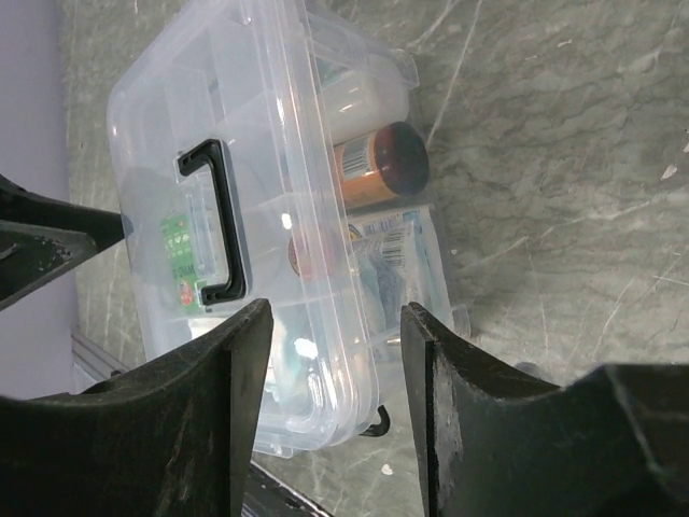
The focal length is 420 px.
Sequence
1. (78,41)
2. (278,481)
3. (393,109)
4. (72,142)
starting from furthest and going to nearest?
(72,142), (78,41), (278,481), (393,109)

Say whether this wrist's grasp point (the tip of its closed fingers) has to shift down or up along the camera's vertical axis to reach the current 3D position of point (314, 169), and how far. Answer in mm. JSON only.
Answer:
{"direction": "up", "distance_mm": 52}

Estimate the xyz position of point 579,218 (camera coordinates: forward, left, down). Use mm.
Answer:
(223, -120, -20)

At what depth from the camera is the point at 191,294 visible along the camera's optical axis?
0.792 ft

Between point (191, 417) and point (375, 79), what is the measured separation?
0.758ft

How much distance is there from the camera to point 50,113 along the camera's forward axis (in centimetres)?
69.5

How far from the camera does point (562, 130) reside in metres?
0.22

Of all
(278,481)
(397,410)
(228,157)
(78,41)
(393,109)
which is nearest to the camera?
(228,157)

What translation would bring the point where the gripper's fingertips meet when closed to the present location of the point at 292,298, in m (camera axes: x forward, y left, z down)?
(0.033, 0.023, 0.002)

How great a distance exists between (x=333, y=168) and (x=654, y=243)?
159 mm

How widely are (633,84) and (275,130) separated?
6.79 inches

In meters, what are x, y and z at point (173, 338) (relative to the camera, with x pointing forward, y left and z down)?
(0.259, 0.110, 0.051)

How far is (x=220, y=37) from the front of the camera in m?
0.20

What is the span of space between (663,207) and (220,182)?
0.692ft

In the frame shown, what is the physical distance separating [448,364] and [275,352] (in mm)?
125

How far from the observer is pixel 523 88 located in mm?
234

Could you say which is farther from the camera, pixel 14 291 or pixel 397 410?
pixel 397 410

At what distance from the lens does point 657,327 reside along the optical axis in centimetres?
20.6

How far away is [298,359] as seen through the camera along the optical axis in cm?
18.4

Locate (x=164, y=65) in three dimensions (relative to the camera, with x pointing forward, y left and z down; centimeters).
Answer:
(22.6, 10.2, -10.3)

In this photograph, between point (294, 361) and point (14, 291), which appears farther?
point (14, 291)

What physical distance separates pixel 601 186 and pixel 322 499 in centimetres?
33.9

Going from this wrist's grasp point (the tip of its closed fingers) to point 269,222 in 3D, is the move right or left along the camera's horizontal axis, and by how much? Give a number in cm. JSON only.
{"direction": "left", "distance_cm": 3.3}

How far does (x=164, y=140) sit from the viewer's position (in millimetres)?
242

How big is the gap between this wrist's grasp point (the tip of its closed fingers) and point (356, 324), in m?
0.03

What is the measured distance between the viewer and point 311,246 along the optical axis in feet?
0.57

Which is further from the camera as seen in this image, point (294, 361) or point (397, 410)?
point (397, 410)
